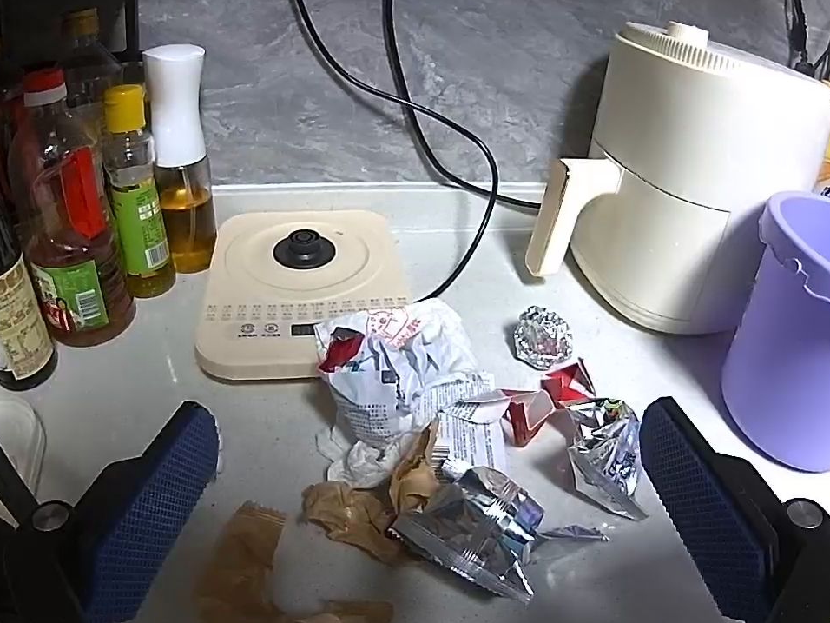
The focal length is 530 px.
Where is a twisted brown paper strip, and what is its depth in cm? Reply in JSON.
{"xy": [271, 613], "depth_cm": 21.9}
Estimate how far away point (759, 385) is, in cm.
33.2
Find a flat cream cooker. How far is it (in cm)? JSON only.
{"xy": [297, 291], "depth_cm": 42.9}
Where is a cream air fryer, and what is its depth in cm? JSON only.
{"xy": [696, 195], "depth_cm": 38.7}
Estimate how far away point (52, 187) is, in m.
0.311
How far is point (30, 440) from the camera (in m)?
0.266
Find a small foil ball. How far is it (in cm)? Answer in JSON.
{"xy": [544, 339], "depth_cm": 40.5}
